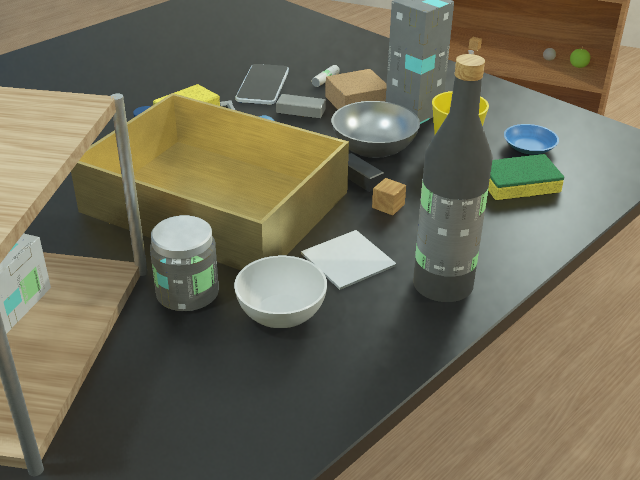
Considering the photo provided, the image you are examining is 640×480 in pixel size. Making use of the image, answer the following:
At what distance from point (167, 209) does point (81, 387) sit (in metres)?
0.27

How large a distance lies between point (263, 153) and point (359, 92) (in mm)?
237

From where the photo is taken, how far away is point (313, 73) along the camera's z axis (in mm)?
1564

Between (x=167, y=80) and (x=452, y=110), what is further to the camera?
(x=167, y=80)

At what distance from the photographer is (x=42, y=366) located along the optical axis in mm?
925

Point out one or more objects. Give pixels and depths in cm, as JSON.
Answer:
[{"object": "tile", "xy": [348, 259], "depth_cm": 110.4}, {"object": "sponge", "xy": [524, 177], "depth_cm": 122.6}]

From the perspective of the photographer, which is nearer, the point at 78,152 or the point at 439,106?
the point at 78,152

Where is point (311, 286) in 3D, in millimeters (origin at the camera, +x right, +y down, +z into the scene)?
(-10, 56, 1032)

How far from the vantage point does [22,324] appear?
979mm

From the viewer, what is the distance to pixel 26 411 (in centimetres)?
78.1

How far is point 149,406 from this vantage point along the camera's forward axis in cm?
90.0

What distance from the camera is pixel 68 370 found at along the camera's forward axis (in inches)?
36.23

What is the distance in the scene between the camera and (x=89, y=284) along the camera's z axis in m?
1.04

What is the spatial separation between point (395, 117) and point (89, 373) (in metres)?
0.67

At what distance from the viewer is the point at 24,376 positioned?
2.993ft

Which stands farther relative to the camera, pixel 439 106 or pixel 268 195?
pixel 439 106

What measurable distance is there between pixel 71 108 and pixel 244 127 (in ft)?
1.26

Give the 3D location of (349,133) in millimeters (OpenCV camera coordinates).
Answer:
(47, -170, 1358)
